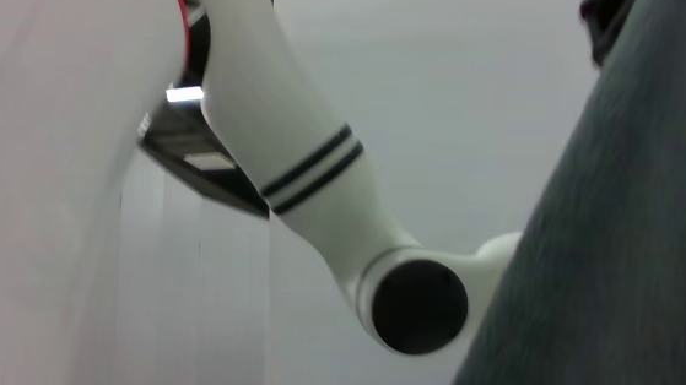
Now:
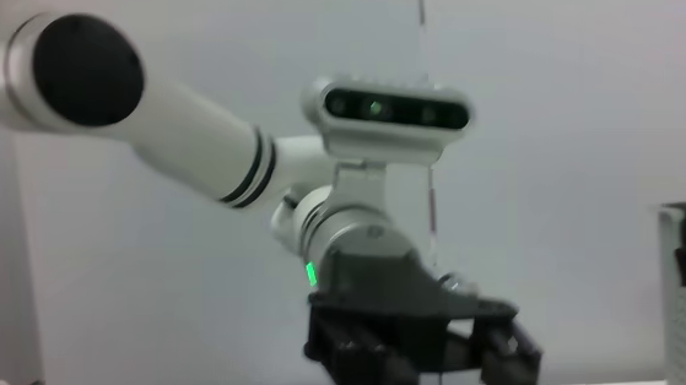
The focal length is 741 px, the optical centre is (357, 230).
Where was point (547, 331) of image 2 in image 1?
out of view
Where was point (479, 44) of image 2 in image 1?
out of view
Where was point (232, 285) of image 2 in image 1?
out of view
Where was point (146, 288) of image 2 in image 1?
out of view
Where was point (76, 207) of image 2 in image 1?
out of view
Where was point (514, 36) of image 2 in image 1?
out of view
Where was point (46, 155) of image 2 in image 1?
out of view
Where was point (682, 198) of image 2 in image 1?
out of view
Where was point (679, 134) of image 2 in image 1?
out of view
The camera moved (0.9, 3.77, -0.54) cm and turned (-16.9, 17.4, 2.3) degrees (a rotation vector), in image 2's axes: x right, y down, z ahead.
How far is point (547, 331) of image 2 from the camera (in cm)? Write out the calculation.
In image 1: out of view, so can't triangulate
Depth ~ 77.3 cm
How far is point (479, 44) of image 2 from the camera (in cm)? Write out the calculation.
In image 1: out of view, so can't triangulate
Depth ~ 73.8 cm
